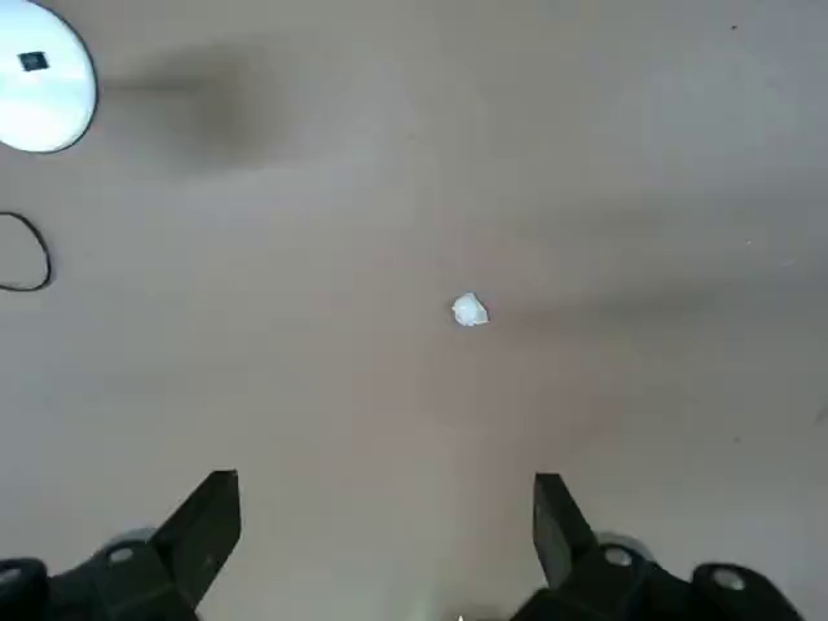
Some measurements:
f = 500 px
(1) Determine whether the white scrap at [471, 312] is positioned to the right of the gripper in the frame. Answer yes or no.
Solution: Yes
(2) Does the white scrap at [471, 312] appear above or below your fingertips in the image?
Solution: Above
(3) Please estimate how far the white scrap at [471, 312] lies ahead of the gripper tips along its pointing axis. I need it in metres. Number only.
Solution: 0.369
